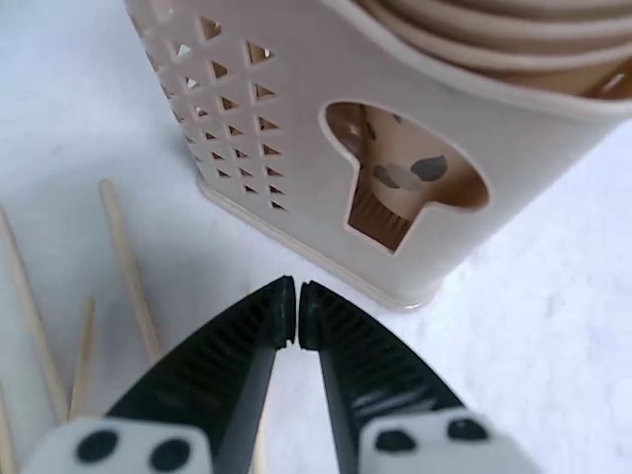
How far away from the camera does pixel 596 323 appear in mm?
222

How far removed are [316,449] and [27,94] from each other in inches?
10.10

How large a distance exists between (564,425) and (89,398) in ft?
0.705

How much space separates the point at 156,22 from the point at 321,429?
17.2 cm

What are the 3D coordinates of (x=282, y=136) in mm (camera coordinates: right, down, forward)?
(-9, -31, 147)

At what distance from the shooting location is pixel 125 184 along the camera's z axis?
24.6 cm

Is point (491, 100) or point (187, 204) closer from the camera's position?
point (491, 100)

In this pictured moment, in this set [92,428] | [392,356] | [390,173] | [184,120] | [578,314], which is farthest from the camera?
[578,314]

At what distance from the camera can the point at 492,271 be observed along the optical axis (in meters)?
0.232

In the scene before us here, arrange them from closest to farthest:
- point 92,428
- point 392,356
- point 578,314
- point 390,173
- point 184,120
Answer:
point 92,428 < point 392,356 < point 390,173 < point 184,120 < point 578,314

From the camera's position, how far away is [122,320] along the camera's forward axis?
0.713ft

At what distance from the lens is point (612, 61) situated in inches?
3.25

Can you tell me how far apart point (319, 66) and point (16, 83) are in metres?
0.248

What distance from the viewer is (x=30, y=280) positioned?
224mm

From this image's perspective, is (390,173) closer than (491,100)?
No

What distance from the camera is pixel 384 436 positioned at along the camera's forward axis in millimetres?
75

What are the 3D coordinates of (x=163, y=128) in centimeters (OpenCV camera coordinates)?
(-8.5, -5.9, 26.1)

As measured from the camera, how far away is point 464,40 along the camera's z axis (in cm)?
8.1

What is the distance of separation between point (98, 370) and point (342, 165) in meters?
0.153

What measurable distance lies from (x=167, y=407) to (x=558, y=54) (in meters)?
0.095

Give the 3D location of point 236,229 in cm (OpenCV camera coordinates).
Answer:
(-3.9, -0.1, 23.8)

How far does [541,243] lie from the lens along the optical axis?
23.9cm

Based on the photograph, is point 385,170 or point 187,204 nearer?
point 385,170
